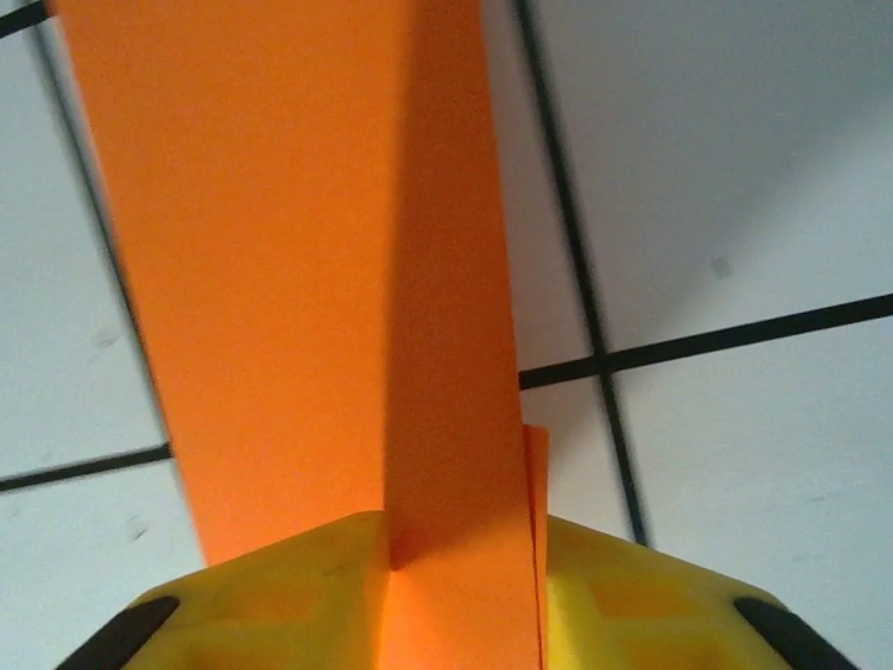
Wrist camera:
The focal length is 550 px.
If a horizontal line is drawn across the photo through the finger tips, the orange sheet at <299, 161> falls above it.
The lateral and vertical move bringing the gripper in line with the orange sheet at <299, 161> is 0.029 meters to the left and 0.056 meters up.
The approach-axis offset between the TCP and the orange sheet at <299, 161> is 0.040 meters.
